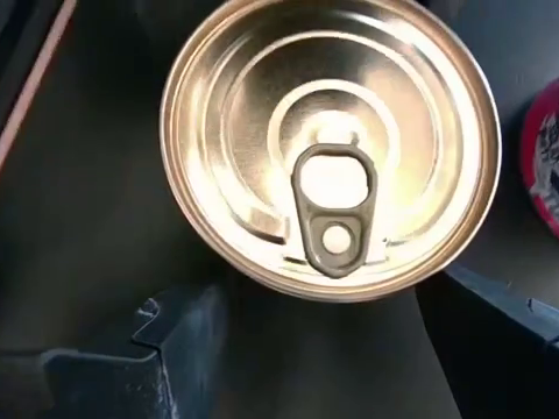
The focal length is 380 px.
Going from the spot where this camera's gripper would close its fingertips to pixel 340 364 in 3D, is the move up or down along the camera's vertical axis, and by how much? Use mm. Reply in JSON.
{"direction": "down", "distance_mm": 38}

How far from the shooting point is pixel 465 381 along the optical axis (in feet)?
0.259

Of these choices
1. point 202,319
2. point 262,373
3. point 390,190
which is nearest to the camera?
point 202,319

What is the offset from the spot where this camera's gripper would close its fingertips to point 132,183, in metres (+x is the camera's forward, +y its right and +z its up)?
(0.030, -0.069, 0.028)

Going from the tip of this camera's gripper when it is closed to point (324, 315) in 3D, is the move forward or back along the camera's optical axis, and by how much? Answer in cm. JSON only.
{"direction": "forward", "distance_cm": 2.9}

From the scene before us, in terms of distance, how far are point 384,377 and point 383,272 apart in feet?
0.214

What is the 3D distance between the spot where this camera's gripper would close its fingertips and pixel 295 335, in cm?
4.0

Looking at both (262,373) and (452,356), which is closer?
(452,356)

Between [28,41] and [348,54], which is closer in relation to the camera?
[348,54]

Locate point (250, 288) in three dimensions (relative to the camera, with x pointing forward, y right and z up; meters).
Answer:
(0.136, -0.010, -0.028)

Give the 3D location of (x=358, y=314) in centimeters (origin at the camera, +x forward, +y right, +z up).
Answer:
(13.9, 3.0, -3.9)

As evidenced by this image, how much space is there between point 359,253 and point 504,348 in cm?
3.7

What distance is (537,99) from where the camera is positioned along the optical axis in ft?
0.512

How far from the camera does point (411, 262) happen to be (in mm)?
93

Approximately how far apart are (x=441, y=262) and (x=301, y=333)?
0.063 m

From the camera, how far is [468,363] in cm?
7.7

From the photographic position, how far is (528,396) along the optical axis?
6.0cm

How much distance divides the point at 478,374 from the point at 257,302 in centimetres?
7.8

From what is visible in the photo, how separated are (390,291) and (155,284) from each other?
3.20 inches

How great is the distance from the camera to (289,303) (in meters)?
0.137

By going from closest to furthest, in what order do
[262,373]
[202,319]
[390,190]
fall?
[202,319], [390,190], [262,373]

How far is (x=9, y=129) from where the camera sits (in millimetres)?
136

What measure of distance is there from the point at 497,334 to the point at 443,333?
0.071 ft

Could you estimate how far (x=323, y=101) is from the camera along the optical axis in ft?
0.324

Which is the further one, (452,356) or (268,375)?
(268,375)

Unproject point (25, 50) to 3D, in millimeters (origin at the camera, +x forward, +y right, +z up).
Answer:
(140, -91, 57)

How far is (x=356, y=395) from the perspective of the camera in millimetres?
135
